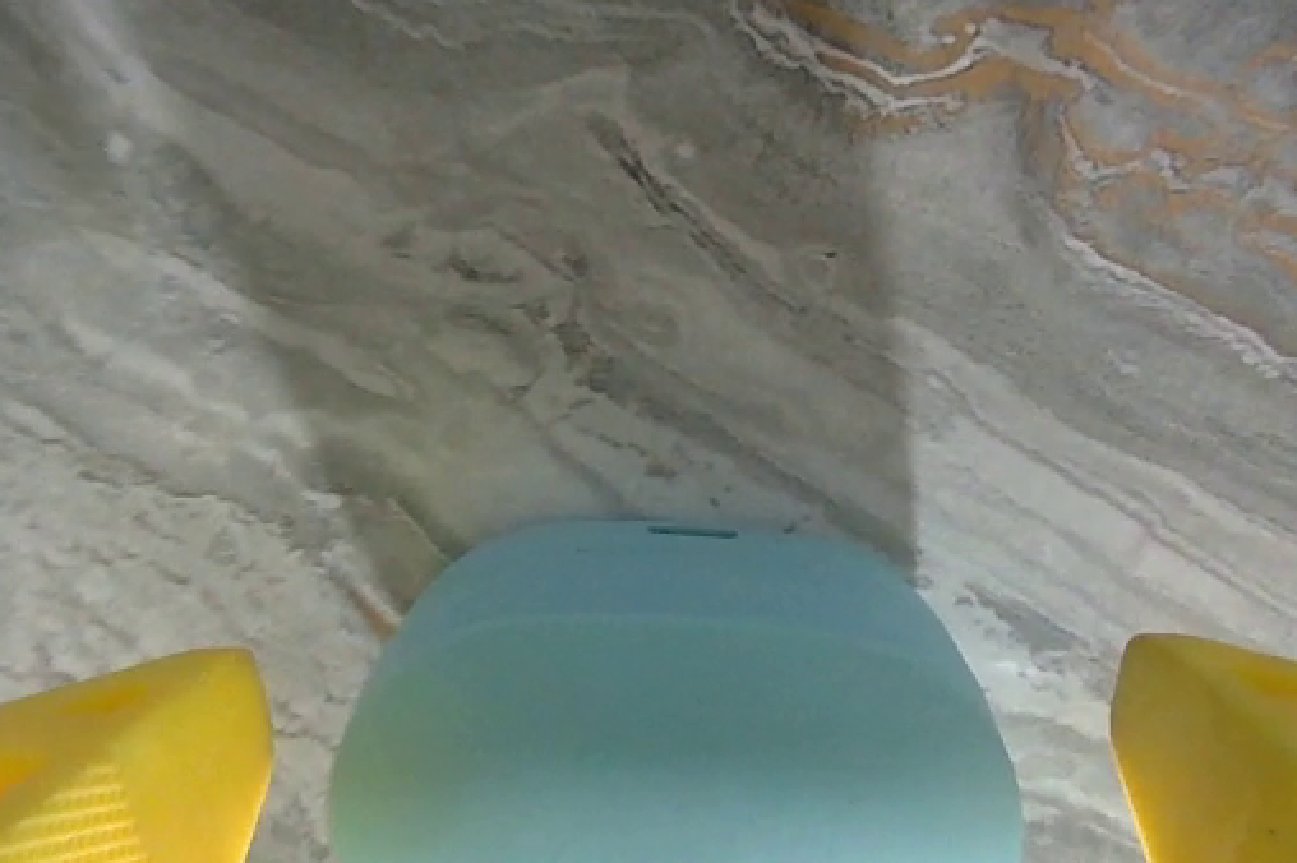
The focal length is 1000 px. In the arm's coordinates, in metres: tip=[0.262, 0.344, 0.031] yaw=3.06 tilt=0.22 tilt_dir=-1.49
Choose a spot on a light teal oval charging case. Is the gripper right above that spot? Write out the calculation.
Light teal oval charging case: at (675, 726)
Where the gripper would land: (693, 692)
Error right in the image ≈ 0.000 m
Error up in the image ≈ 0.006 m (measured in the arm's xy plane; from this camera angle, the point appears below the landing spot)
Image right, in the arm's axes = (cos(yaw), sin(yaw)) = (cos(3.06), sin(3.06)) = (-0.997, 0.082)
Image up, in the arm's axes = (-sin(yaw), cos(yaw)) = (-0.082, -0.997)
Move = error right * image right + error up * image up = 0.000 * (-0.997, 0.082) + 0.006 * (-0.082, -0.997) = (0.000, -0.006) m
Goal = tip + move = (0.262, 0.344) + (0.000, -0.006) = (0.262, 0.338) m
Length of the move = sqrt(0.000^2 + (-0.006)^2) = 0.006 m
Lined up (within 0.02 m)? 0.006 < 0.02, so yes
